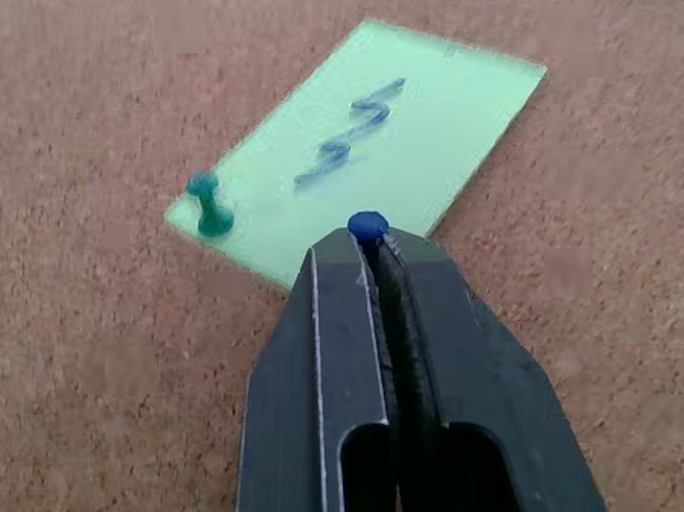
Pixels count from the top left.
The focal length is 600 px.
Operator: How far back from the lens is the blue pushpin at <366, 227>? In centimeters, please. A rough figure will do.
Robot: Looks like 10 centimeters.
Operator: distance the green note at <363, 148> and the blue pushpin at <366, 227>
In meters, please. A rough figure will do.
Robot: approx 0.04 meters
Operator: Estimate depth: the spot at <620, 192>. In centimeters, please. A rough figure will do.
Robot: 12 centimeters.
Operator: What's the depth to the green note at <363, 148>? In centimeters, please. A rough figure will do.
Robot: Estimated at 14 centimeters.
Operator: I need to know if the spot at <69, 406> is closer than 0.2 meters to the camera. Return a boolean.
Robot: True
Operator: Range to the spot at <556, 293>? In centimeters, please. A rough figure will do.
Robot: I'd say 11 centimeters.
